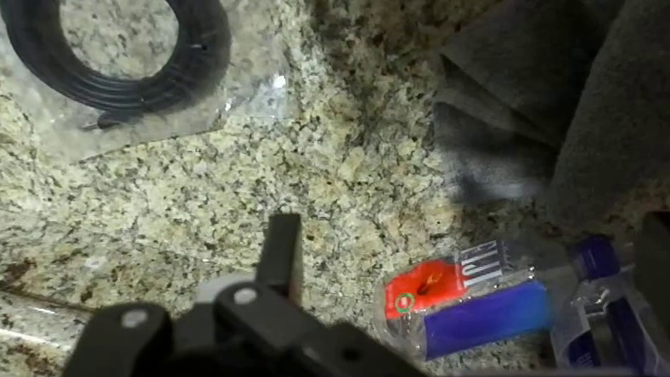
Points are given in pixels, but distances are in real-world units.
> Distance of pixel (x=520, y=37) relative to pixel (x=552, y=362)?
314 mm
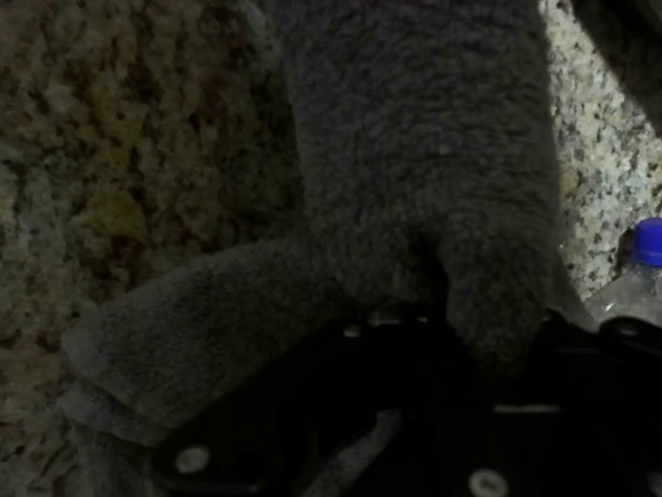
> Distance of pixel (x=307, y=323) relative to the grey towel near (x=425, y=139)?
75 mm
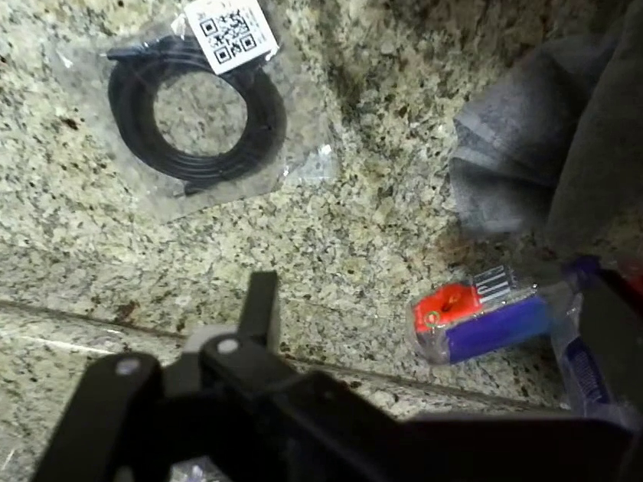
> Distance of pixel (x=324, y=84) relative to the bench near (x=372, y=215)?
132 mm
